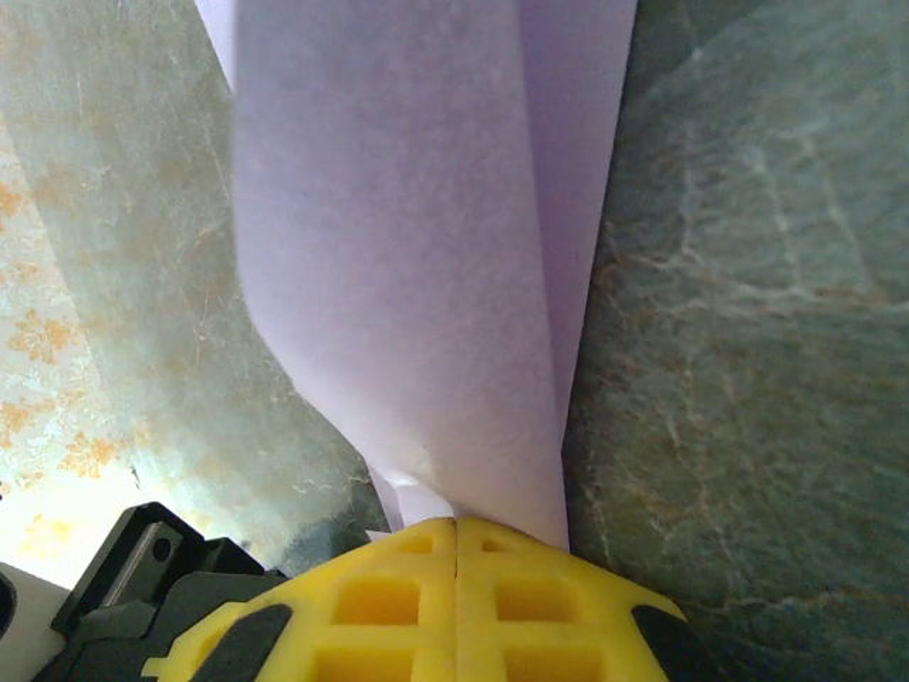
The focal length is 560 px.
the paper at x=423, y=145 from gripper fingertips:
0.065 m
